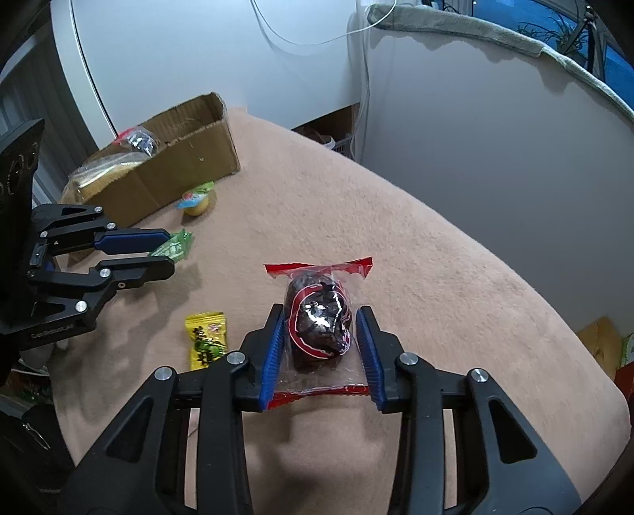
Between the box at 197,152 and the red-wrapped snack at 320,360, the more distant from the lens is the box.
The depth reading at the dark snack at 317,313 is 9.4 cm.
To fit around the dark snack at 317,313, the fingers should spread 2.7 cm.
